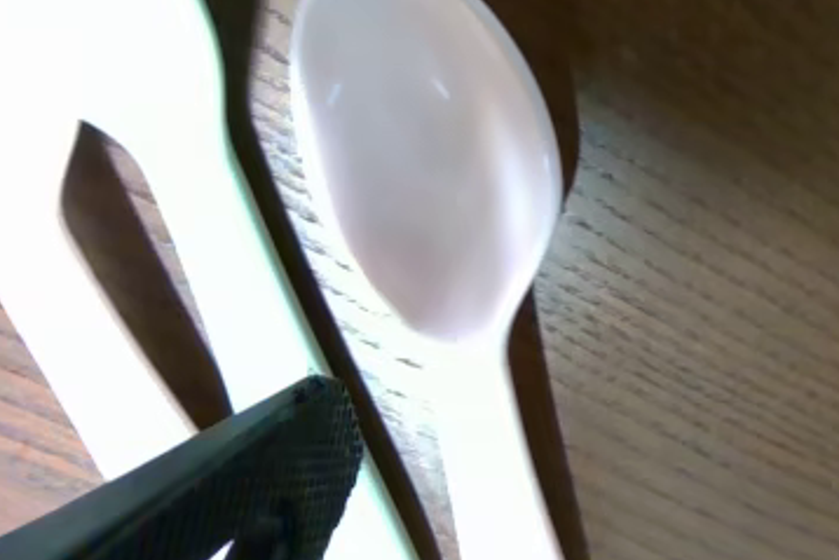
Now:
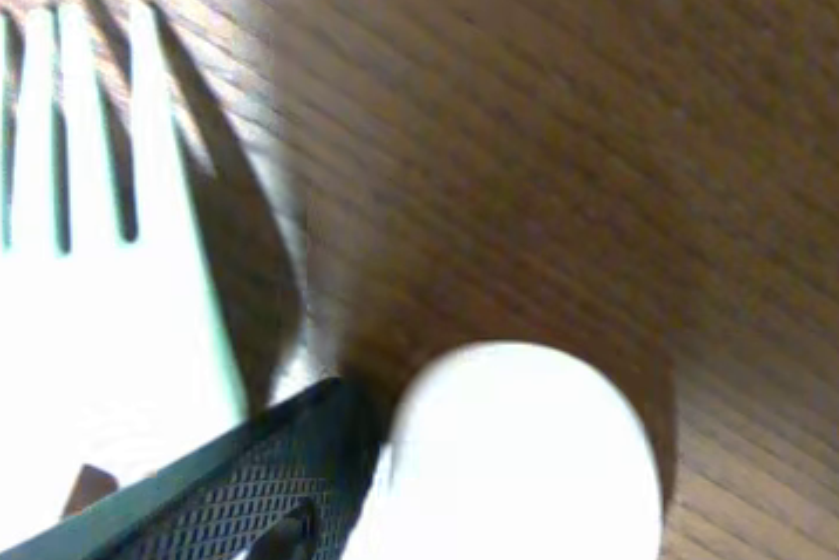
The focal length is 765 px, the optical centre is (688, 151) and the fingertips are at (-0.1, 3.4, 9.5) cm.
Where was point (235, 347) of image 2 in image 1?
[207, 2]
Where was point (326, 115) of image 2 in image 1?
out of view
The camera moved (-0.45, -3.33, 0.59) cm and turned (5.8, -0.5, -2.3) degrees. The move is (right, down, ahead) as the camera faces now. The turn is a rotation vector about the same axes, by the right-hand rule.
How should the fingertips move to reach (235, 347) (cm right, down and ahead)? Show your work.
Match in image 1: (207, 2)
Lens distortion: small
Without the rotation = (207, 2) rotated by (-5.8, 0.5, 2.3) degrees = (228, 63)
Shift in y = 63 − 347 = -284 px
Pixels from centre = 63 − 151 = -88 px
Depth = (focal length × move down − pixels from centre × move ahead) ÷ shift = (765 × (-3.33) − (-88) × 0.59) ÷ (-284) = (-2547.45 − (-51.92)) ÷ (-284) = -2495.53 ÷ (-284) = 8.8 cm
Right of the camera = (x − centre x) × depth ÷ focal length = (235 − 688) × 8.8 ÷ 765 = -5.2 cm
Down from the camera = (y − centre y) × depth ÷ focal length = (347 − 151) × 8.8 ÷ 765 = 2.3 cm
From the fingertips = (right, down, depth) − fingertips = (-5.2, 2.3, 8.8) − (-0.1, 3.4, 9.5) = (-5.1, -1.1, -0.7) cm
If I closed now, would that point be between the fingertips? no
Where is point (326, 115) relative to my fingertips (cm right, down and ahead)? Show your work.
Match in image 1: out of view, so can't triangulate
Depth by eye ≈ 8.4 cm
Right of the camera = (x − centre x) × depth ÷ focal length = (326 − 688) × 8.4 ÷ 765 = -4.0 cm
Down from the camera = (y − centre y) × depth ÷ focal length = (115 − 151) × 8.4 ÷ 765 = -0.4 cm
From the fingertips = (right, down, depth) − fingertips = (-4.0, -0.4, 8.4) − (-0.1, 3.4, 9.5) = (-3.9, -3.8, -1.1) cm
If I closed now, would that point be between the fingertips? no
